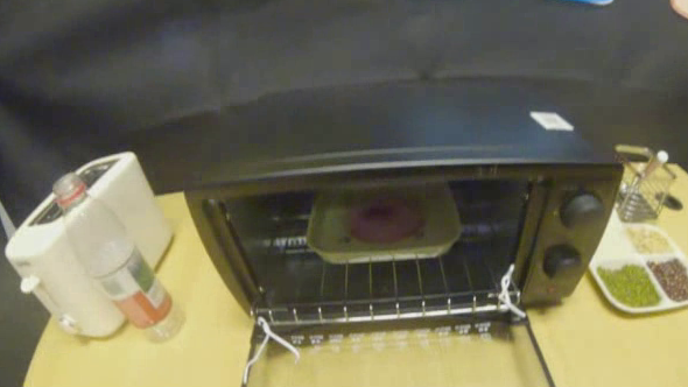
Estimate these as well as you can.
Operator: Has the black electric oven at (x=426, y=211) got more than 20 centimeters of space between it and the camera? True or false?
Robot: true
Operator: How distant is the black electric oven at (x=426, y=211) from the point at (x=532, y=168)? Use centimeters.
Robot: The estimated distance from the black electric oven at (x=426, y=211) to the point at (x=532, y=168) is 17.1 centimeters.
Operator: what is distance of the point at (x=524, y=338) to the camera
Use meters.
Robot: The camera sees the point at (x=524, y=338) at a depth of 0.302 meters.
